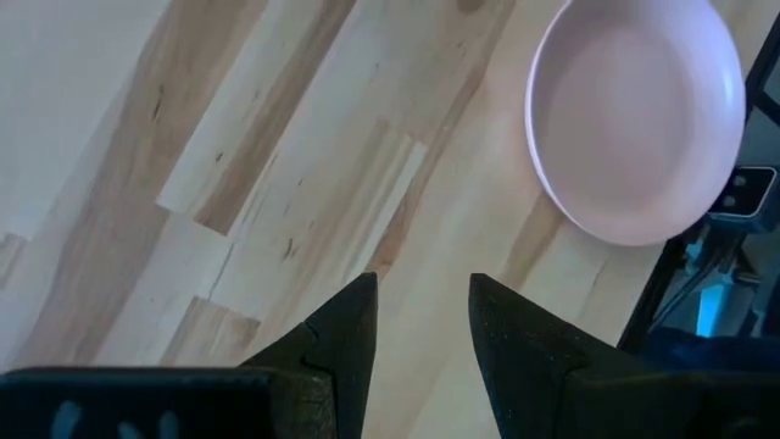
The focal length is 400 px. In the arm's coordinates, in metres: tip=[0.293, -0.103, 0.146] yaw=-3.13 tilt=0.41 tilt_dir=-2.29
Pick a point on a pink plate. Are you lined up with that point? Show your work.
Pink plate: at (635, 96)
Going straight down, the gripper lands at: (342, 241)
Error right in the image ≈ 0.233 m
Error up in the image ≈ 0.109 m
Image right, in the arm's axes = (cos(yaw), sin(yaw)) = (cos(-3.13), sin(-3.13)) = (-1.000, -0.012)
Image up, in the arm's axes = (-sin(yaw), cos(yaw)) = (0.012, -1.000)
Move = error right × image right + error up × image up = 0.233 × (-1.000, -0.012) + 0.109 × (0.012, -1.000) = (-0.232, -0.112) m
Goal = tip + move = (0.293, -0.103) + (-0.232, -0.112) = (0.061, -0.215) m
Length of the move = √((-0.232)² + (-0.112)²) = 0.258 m
Lined up (within 0.02 m)? 0.258 ≥ 0.02, so no
